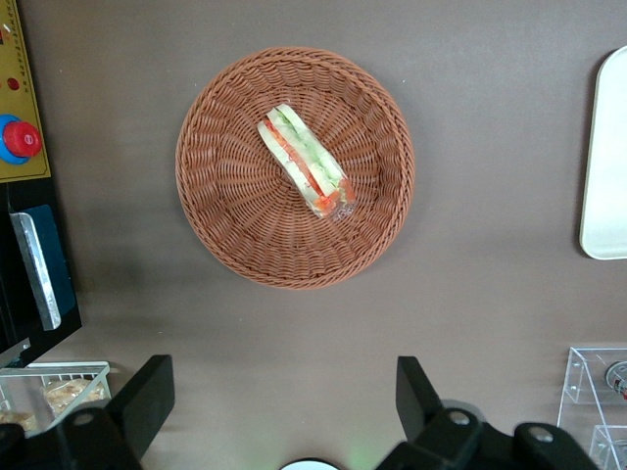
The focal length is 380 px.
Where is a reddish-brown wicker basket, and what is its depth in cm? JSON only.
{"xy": [225, 196], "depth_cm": 52.0}
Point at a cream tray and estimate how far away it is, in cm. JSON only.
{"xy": [609, 157], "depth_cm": 47.5}
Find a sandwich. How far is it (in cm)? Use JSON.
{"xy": [306, 162], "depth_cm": 41.1}
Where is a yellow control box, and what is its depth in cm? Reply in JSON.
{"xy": [20, 137], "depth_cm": 45.3}
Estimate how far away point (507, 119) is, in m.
0.476
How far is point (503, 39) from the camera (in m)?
0.451
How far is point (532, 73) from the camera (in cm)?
45.9
